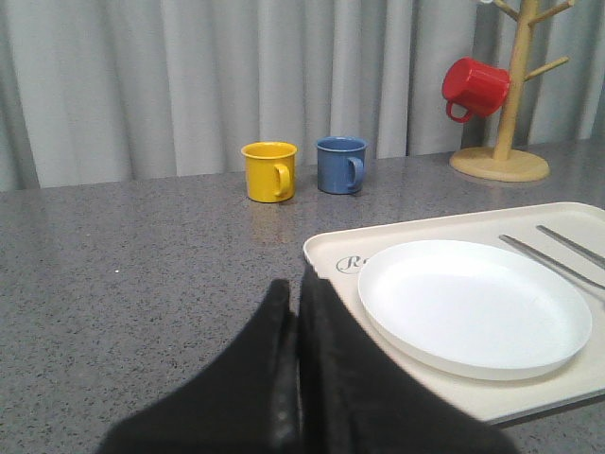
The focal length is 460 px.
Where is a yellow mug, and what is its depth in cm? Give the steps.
Position in the image: (269, 160)
Edges: (246, 172), (294, 172)
Size in pixels = 294 - 246 = 48 px
Actual size ≈ 6.7 cm
Distance = focal length · actual size / size in pixels = 460 · 6.7 / 48 = 64.2 cm
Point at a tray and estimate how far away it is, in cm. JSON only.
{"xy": [337, 254], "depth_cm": 50.1}
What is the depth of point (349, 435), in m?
0.063
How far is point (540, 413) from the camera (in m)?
0.304
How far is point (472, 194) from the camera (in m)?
0.669
